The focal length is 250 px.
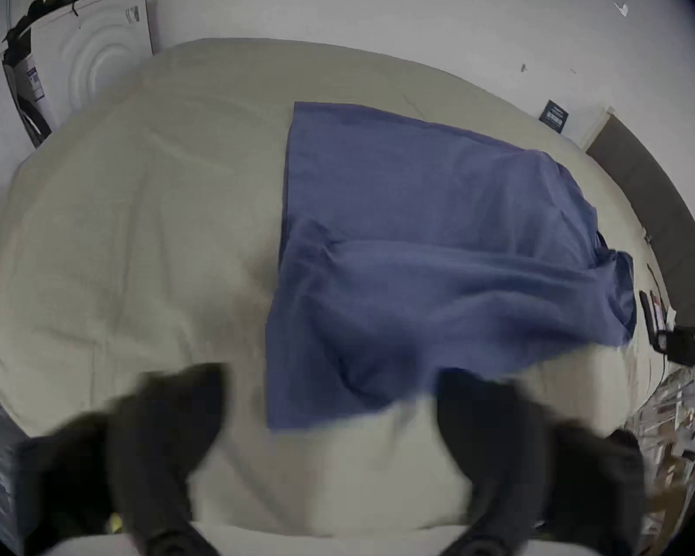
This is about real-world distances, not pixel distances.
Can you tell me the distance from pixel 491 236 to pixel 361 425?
0.742ft

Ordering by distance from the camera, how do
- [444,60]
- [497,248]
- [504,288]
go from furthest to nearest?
[444,60] > [497,248] > [504,288]

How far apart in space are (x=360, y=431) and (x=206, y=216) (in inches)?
8.33

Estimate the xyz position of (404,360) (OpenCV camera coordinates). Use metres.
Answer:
(0.039, 0.057, 0.163)

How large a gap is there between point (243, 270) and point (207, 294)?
3.4 cm

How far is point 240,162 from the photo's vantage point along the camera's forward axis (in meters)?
0.229

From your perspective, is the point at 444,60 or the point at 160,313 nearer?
the point at 160,313

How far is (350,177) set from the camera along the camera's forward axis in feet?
0.813

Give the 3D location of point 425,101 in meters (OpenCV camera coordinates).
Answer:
(0.173, -0.371, 0.423)

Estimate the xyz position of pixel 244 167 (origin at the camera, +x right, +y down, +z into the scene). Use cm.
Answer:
(-10.8, -11.5, 22.8)

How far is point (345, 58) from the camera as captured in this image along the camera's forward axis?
50.4 cm

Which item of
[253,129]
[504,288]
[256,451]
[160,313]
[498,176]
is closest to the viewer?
[256,451]

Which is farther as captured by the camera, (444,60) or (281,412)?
(444,60)

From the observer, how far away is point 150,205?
0.185m

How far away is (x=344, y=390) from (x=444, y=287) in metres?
0.111

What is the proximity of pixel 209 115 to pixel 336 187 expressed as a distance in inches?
9.09

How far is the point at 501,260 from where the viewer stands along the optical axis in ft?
0.715

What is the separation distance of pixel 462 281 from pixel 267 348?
16.1 cm

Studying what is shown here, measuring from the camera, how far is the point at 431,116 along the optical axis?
382 millimetres

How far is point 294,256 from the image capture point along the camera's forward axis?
187 mm

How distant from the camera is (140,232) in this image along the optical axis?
0.561 feet

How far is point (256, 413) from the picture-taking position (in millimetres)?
138

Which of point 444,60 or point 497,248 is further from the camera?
point 444,60
